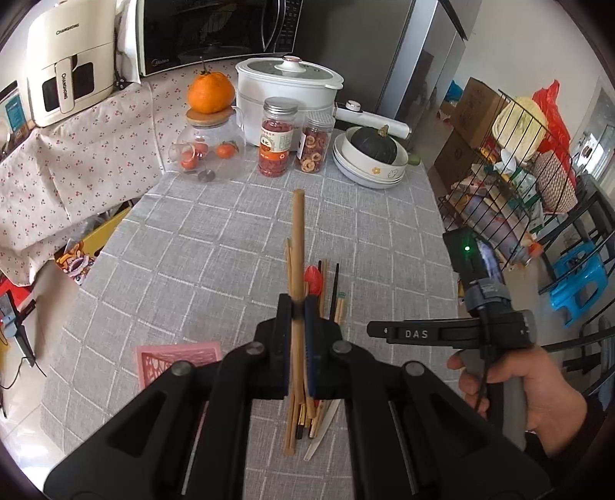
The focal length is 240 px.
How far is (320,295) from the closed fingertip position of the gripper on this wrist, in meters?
0.194

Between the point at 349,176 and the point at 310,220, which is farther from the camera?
the point at 349,176

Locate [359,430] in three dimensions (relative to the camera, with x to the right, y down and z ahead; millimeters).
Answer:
(16, 47, 44)

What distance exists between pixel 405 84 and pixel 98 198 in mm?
904

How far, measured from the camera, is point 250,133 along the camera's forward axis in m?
0.456

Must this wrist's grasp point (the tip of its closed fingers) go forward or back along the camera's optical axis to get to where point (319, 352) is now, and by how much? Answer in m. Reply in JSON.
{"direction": "back", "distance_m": 0.054}

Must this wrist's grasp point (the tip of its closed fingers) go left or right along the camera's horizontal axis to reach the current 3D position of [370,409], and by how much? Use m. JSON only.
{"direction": "right", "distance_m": 0.020}

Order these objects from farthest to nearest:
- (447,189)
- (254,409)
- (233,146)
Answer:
(447,189), (233,146), (254,409)

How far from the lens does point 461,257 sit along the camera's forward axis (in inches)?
6.36

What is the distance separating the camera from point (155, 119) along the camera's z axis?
0.454 meters

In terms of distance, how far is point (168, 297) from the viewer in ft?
0.903

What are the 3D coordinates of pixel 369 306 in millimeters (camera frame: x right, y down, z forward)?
(104, 92, 322)

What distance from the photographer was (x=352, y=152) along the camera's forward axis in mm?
438

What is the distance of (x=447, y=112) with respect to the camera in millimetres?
1947

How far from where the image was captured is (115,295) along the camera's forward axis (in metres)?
0.254

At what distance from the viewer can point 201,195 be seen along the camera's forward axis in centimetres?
38.8

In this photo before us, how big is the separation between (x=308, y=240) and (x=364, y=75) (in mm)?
625

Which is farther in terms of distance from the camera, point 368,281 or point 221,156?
point 221,156

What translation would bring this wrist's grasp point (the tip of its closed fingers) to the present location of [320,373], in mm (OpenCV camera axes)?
(8, 9, -60)

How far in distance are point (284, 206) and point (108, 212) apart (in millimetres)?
451

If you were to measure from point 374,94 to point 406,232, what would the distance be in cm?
50.8

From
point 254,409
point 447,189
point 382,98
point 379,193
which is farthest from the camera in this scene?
point 447,189

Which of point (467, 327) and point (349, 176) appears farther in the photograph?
point (349, 176)

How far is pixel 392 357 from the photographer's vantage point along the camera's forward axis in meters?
0.279

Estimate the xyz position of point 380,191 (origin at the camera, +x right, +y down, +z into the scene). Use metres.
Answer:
(0.180, -0.110, 0.481)

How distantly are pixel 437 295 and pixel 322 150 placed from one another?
1.141ft

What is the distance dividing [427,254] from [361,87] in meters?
0.592
